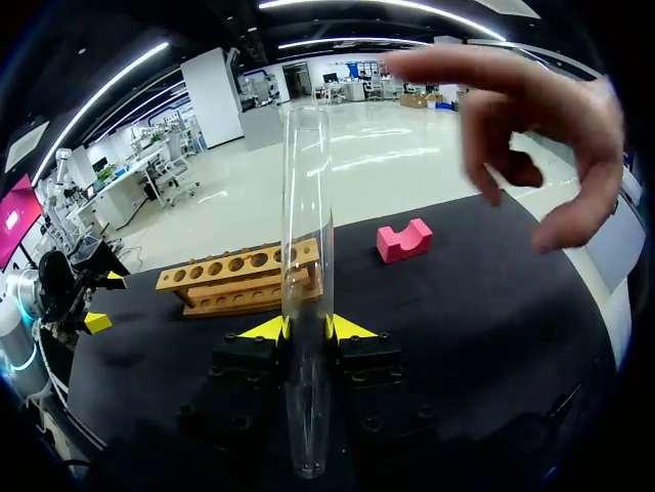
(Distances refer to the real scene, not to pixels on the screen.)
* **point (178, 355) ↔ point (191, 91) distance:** 5.37 m.
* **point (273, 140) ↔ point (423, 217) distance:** 3.64 m.
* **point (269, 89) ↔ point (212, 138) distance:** 2.27 m.
